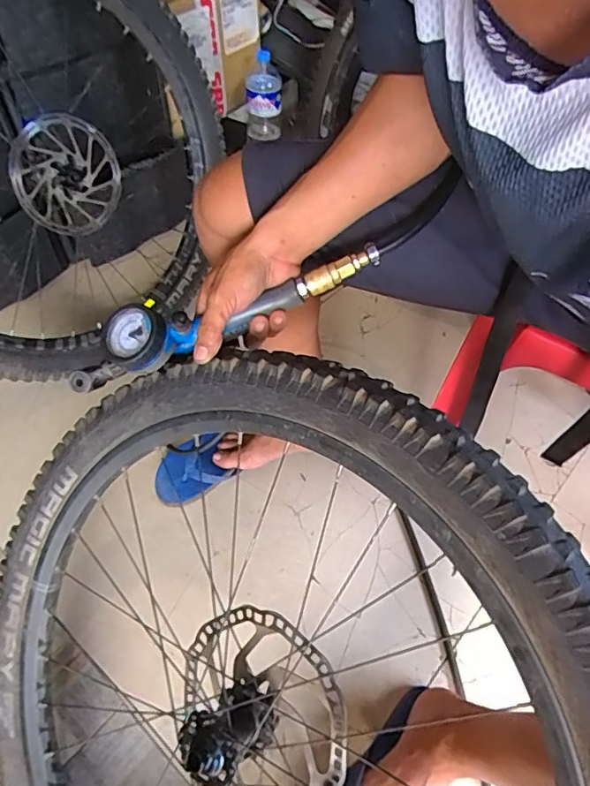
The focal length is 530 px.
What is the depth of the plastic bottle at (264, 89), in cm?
129.3
